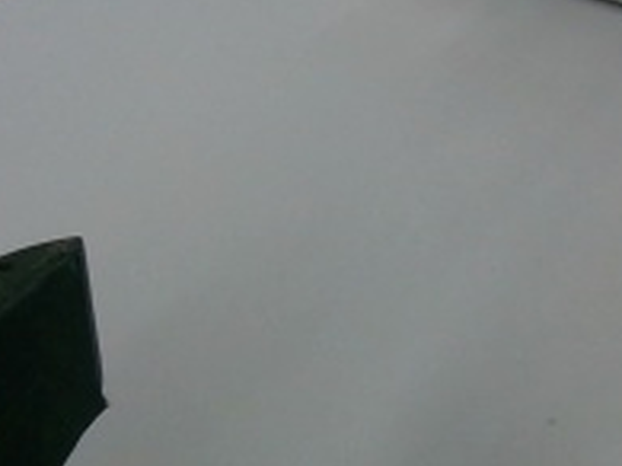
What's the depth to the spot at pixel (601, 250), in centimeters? 23.4
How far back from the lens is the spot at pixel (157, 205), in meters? 0.270
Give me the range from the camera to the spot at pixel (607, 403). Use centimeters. 19.7
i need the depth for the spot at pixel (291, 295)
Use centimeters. 23.5
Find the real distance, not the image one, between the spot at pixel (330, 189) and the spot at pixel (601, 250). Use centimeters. 10.2
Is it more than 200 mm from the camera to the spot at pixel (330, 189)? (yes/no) Yes.
